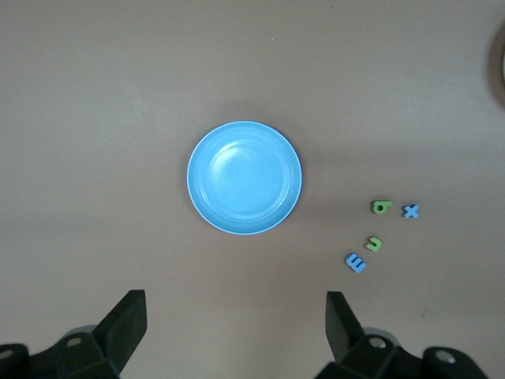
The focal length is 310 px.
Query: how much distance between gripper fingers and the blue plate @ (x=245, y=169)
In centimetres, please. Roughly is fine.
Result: 40 centimetres.
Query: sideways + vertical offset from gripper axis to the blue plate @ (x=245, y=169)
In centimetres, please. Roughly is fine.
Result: Left: 1 centimetre and up: 7 centimetres.
